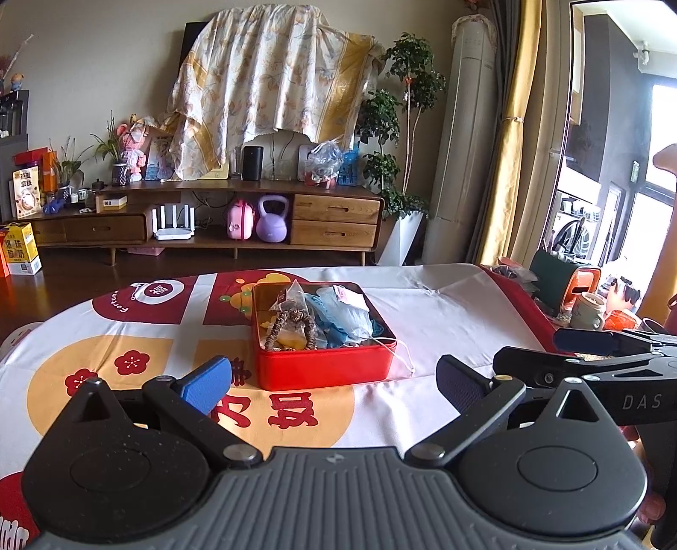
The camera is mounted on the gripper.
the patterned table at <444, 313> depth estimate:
0.6 metres
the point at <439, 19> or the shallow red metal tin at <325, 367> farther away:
The point at <439, 19>
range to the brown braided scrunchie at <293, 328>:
0.4 metres
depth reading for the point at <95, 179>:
1.6 metres
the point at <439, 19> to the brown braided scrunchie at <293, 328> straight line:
2.2 metres
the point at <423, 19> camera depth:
1.5 metres
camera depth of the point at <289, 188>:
1.7 metres
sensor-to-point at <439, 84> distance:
1.6 metres
